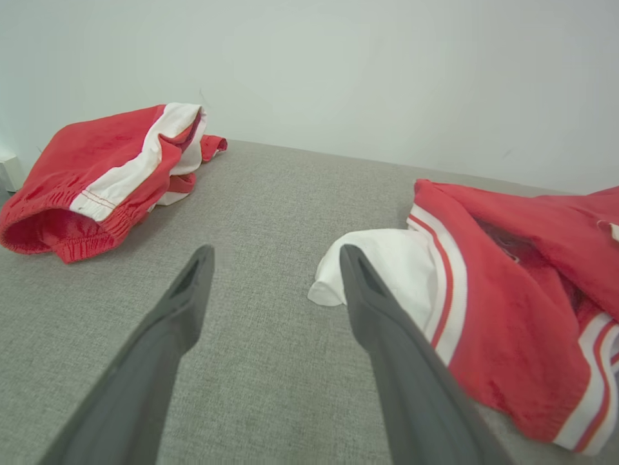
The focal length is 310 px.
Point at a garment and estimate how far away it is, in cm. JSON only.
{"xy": [113, 168], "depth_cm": 23.3}
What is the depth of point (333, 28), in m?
0.515
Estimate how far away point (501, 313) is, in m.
0.175
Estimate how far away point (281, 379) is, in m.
0.182
